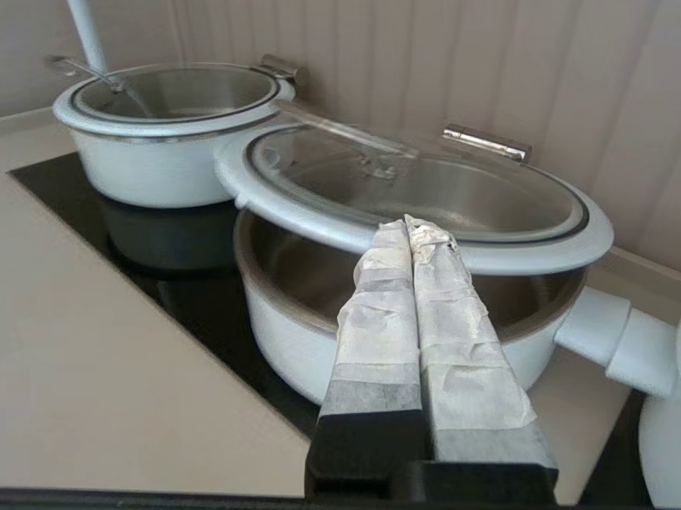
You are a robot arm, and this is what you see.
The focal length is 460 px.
| camera-to-pot @ <284, 341> distance (cm) | 37.6 |
| foreground pick, point <533, 331> vs point <129, 247> | point <533, 331> |
| greater camera distance (point <609, 20>, point <421, 40>) | point <421, 40> |
